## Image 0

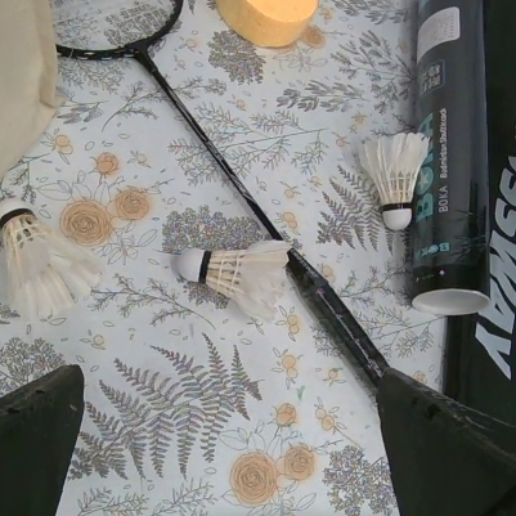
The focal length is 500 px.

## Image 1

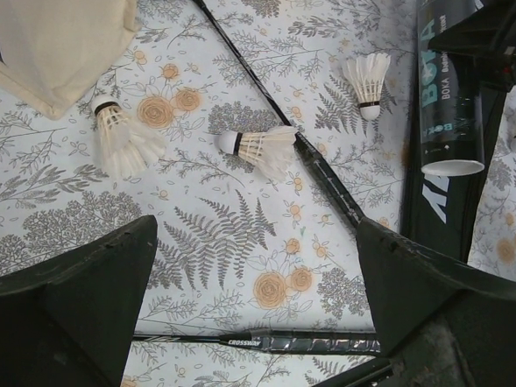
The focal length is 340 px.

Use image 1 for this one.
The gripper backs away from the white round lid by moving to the left.
